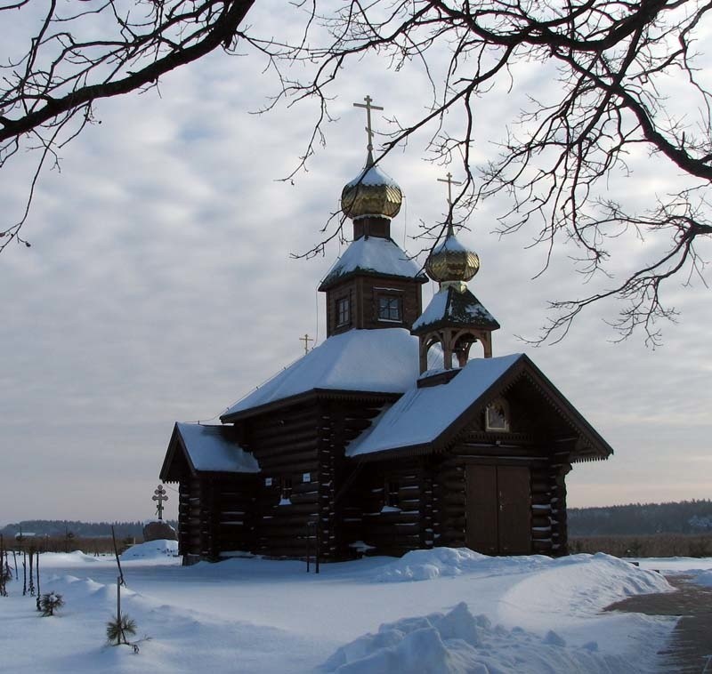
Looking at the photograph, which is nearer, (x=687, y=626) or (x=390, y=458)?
(x=687, y=626)

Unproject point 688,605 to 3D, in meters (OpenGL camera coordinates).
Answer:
(4.95, -4.01, -14.69)

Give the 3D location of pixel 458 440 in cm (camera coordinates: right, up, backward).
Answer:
(244, -246, -2342)

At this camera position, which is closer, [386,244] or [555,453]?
[555,453]

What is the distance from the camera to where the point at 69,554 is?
39.0 meters

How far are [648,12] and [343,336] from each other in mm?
21666

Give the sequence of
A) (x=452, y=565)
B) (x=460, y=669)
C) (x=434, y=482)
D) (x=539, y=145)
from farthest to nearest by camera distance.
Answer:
1. (x=434, y=482)
2. (x=452, y=565)
3. (x=539, y=145)
4. (x=460, y=669)

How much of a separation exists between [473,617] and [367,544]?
15.7 metres

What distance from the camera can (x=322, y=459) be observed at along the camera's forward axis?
83.3 feet

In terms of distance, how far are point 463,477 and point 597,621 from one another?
11076mm

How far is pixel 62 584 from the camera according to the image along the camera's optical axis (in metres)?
16.7

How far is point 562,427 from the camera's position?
24859mm

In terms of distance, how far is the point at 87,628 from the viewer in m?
11.1

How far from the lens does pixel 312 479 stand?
25.8 meters

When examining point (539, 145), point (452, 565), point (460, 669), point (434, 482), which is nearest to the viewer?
point (460, 669)

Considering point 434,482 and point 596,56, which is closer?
point 596,56

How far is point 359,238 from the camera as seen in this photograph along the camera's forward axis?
31.7 m

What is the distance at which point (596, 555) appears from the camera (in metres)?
20.8

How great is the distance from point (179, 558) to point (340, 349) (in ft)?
42.5

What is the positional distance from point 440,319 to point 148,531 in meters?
25.3

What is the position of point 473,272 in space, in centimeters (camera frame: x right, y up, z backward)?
(331, 181, -2767)

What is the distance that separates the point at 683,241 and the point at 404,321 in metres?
19.7

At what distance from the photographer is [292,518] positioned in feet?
88.5
